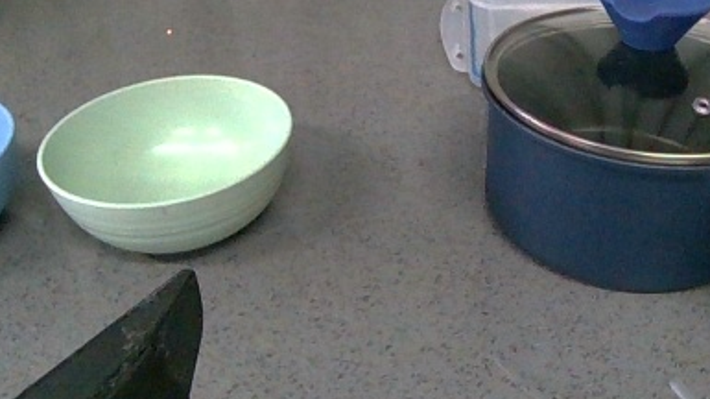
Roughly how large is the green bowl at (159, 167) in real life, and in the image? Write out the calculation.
True size ≈ 12.6 cm
Edges: (37, 164), (284, 164)
Size in pixels = 284 - 37 = 247 px
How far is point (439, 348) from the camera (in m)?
0.34
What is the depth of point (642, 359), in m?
0.34
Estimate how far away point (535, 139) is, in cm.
34.3
